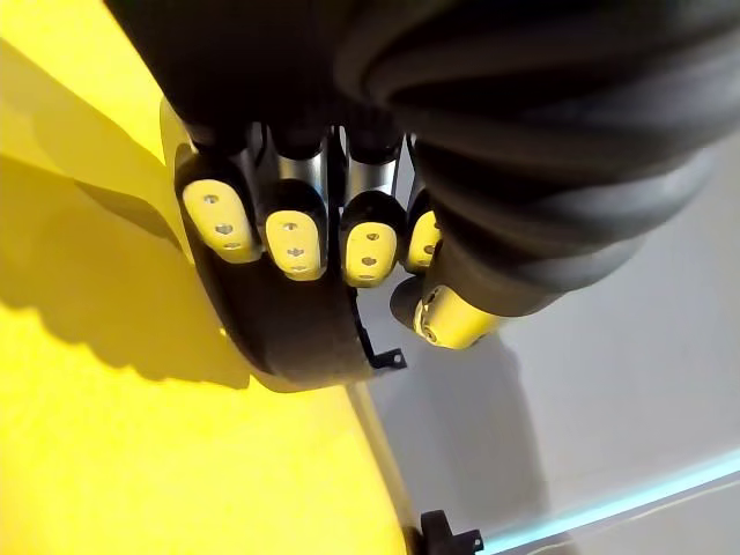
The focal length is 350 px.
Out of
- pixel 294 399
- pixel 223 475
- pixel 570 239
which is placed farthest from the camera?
pixel 294 399

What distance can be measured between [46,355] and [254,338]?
0.183ft

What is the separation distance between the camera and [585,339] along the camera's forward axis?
2.502 ft

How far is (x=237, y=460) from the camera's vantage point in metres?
0.135

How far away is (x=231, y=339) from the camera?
127 millimetres

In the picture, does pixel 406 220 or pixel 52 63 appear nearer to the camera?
pixel 406 220

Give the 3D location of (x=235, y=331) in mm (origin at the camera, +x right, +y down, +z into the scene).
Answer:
(-49, 14, 119)

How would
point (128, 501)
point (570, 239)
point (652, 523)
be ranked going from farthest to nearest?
point (652, 523)
point (128, 501)
point (570, 239)

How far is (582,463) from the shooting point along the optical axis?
2.485 ft

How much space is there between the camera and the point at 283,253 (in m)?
0.107

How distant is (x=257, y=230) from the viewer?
0.106 metres

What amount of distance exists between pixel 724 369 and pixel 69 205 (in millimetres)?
1098

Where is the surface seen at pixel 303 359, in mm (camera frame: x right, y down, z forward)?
(-30, 28, 139)

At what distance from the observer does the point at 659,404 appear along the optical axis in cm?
76.0

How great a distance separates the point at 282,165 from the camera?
104 mm

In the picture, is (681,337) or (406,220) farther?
(681,337)

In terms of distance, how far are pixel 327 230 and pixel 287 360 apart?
0.180 ft

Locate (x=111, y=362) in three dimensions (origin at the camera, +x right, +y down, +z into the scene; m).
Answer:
(-0.086, 0.023, 0.113)

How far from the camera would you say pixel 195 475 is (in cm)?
12.0

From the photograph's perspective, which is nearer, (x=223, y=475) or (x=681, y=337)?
(x=223, y=475)

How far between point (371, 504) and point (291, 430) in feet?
0.350

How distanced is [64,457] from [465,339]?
0.113 meters

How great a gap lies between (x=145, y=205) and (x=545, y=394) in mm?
810
